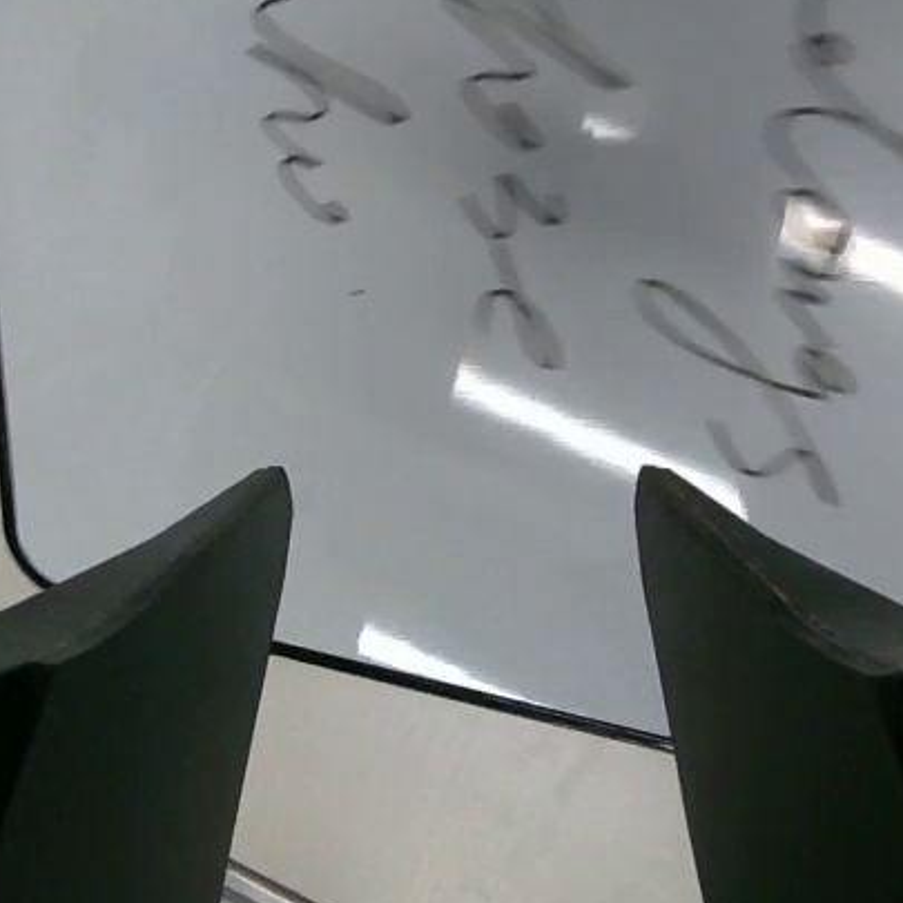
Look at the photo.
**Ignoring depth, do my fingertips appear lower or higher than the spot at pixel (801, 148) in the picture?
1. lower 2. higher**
1

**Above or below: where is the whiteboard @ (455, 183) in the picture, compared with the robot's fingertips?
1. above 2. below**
1

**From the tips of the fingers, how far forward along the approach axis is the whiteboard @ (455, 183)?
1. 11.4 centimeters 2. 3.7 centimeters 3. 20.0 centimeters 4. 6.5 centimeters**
1

